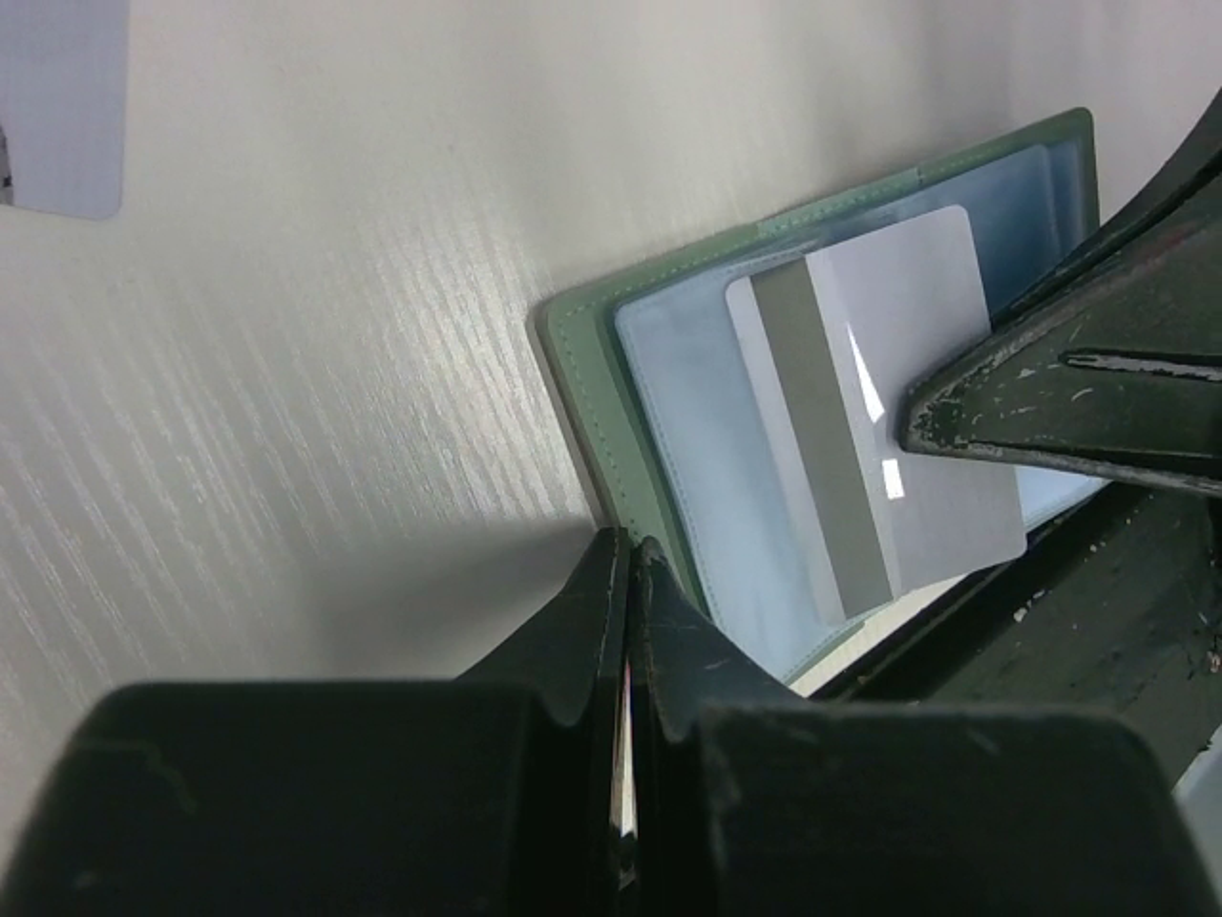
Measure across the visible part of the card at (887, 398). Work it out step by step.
Actual span ≈ 8.3 cm
Edges: (842, 244), (941, 579)
Span in pixels = √((941 − 842)² + (579 − 244)²) = 349 px
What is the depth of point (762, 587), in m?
0.17
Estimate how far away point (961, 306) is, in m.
0.17
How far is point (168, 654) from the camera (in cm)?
11.3
